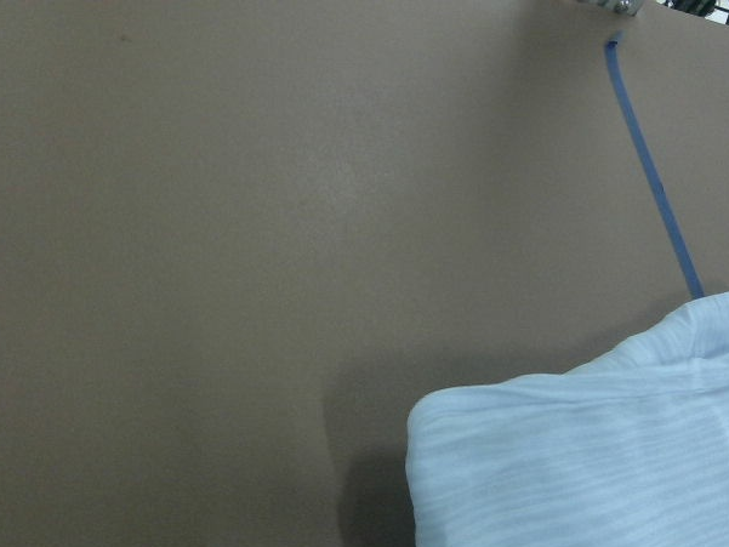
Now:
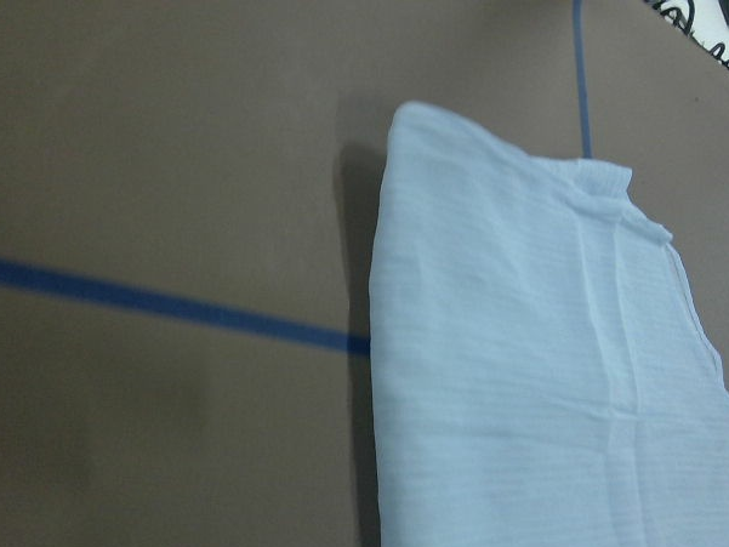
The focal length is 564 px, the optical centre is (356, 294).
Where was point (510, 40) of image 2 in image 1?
[550, 317]
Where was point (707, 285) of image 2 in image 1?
out of view
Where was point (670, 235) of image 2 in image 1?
out of view
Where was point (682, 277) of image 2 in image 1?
out of view
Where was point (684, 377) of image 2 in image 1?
out of view
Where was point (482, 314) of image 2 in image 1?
out of view
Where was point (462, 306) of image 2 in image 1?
out of view
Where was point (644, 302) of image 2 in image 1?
out of view
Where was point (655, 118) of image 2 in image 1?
out of view
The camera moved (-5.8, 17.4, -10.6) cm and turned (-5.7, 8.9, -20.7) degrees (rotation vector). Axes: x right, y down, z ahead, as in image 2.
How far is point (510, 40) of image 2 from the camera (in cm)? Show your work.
Same point in image 1: (550, 317)
Lens distortion: small
Corrected for the turn = (550, 317) rotated by (5.7, -8.9, 20.7) degrees = (448, 311)
Shift in y = 311 - 40 = 271 px
Pixels from centre = 311 - 294 = 17 px
Depth = (focal length · move down - pixels from centre · move ahead) / shift = (564 · 17.4 - 17 · (-10.6)) / 271 = (9813.6 - (-180.2)) / 271 = 9993.8 / 271 = 36.9 cm
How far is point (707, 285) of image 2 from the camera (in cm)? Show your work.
Same point in image 1: out of view, so can't triangulate
Estimated depth ≈ 48.2 cm
